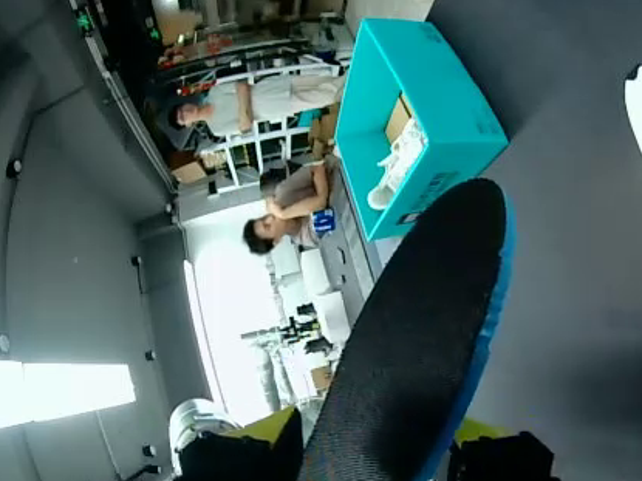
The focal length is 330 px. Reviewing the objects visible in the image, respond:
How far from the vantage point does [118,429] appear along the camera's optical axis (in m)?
2.687

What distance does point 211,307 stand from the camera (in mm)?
4607

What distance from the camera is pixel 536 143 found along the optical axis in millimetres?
350

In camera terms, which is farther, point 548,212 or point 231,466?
point 548,212

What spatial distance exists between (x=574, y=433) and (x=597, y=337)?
0.572 ft

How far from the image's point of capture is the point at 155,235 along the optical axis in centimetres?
490.2

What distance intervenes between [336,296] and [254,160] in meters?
3.310

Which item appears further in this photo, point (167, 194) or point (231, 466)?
point (167, 194)

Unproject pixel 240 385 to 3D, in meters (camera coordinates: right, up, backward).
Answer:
(-1.222, -2.043, -4.276)

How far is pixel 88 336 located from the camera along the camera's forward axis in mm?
2814

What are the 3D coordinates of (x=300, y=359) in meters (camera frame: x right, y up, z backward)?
(-0.299, -1.599, -4.202)

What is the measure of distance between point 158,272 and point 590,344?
533.4 centimetres

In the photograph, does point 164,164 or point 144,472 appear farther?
point 164,164

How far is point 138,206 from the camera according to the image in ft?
15.028

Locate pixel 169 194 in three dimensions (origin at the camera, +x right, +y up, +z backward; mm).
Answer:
(-2530, 837, -4990)

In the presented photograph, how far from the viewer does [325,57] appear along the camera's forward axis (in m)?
3.055

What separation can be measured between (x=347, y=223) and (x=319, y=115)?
269.1 cm

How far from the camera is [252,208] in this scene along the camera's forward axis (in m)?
4.972

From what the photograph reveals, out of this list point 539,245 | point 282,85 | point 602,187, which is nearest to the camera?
point 602,187

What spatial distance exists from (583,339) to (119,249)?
504.3 centimetres

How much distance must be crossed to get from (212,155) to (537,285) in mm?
4689

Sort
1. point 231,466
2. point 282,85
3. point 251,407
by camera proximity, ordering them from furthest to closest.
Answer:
point 251,407, point 282,85, point 231,466

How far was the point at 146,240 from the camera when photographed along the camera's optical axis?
487.8 cm
